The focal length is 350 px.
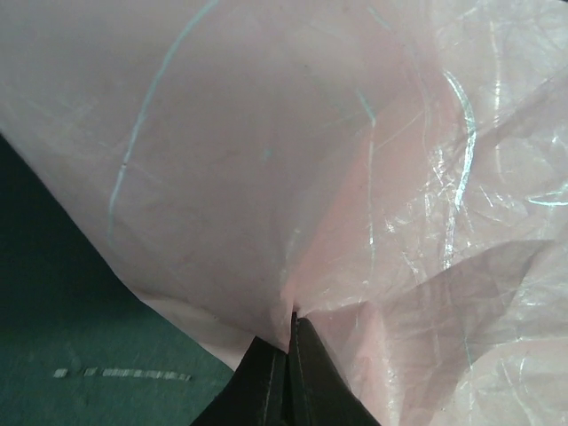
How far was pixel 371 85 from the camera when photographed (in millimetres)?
152

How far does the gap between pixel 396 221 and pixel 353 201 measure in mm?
22

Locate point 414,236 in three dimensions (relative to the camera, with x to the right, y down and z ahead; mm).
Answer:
(58, 9, 156)

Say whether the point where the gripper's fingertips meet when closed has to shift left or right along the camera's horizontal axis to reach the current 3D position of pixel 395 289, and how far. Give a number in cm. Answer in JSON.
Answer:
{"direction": "right", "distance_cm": 4.8}

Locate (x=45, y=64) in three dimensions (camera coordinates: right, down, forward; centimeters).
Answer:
(-7.5, -4.7, 10.7)

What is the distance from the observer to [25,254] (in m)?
0.098

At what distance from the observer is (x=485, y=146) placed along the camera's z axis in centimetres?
16.8

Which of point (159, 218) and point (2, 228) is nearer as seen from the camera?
point (2, 228)

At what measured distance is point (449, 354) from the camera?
162 mm

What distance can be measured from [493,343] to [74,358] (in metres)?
0.180

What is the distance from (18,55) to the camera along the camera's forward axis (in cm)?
10.4

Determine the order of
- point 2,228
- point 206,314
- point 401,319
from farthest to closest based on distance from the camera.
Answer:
point 401,319 → point 206,314 → point 2,228

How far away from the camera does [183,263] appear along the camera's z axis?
0.398 ft

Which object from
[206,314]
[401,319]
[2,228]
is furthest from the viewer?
[401,319]

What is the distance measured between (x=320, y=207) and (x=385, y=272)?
4.1 centimetres

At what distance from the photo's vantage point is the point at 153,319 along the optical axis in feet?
0.370

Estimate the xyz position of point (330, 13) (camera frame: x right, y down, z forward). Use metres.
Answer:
(0.019, -0.085, 0.145)

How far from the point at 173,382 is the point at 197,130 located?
0.089 meters

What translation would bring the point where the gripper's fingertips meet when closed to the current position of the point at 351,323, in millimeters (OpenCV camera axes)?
(27, 12, 49)

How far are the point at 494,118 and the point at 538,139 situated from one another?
0.027 meters

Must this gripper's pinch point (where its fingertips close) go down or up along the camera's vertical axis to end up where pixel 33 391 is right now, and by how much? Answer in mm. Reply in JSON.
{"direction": "down", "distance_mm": 20}

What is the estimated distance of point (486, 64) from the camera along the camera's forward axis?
167 mm

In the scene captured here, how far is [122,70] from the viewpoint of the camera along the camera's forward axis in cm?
11.6

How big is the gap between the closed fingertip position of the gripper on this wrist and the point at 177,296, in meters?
0.044

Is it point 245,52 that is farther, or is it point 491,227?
point 491,227

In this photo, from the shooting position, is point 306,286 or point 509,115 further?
point 509,115

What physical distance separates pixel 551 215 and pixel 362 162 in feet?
0.351
